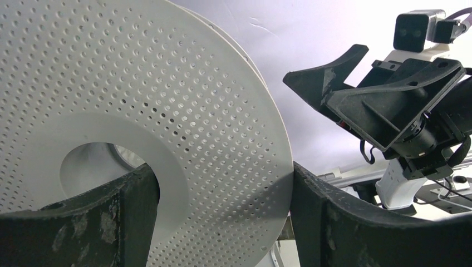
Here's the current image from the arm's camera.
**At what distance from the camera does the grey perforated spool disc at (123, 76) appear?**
10.2 centimeters

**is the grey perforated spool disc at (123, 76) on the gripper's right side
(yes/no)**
no

